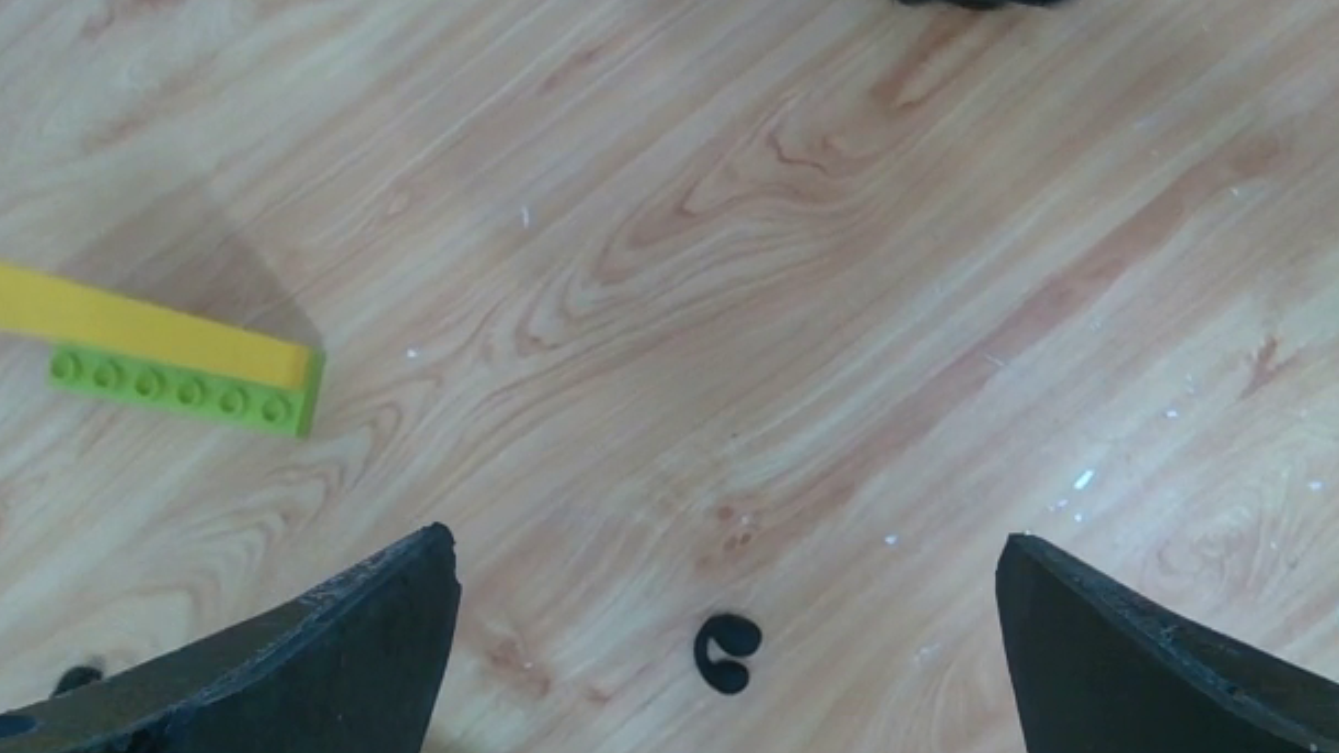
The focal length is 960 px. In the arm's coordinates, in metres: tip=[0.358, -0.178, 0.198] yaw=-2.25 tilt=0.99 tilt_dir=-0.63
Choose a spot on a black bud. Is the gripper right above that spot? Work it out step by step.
Black bud: at (732, 641)
Spot straight below the gripper: (765, 545)
Offset right in the image: about -0.011 m
Offset up in the image: about -0.032 m
Image right, in the arm's axes = (cos(yaw), sin(yaw)) = (cos(-2.25), sin(-2.25)) = (-0.628, -0.778)
Image up, in the arm's axes = (-sin(yaw), cos(yaw)) = (0.778, -0.628)
Move = offset right * image right + offset up * image up = -0.011 * (-0.628, -0.778) + (-0.032) * (0.778, -0.628) = (-0.018, 0.029) m
Target = tip + move = (0.358, -0.178) + (-0.018, 0.029) = (0.340, -0.149) m
Length of the move = sqrt((-0.018)^2 + 0.029^2) = 0.034 m
Lined up (within 0.02 m)? 0.034 >= 0.02, so no
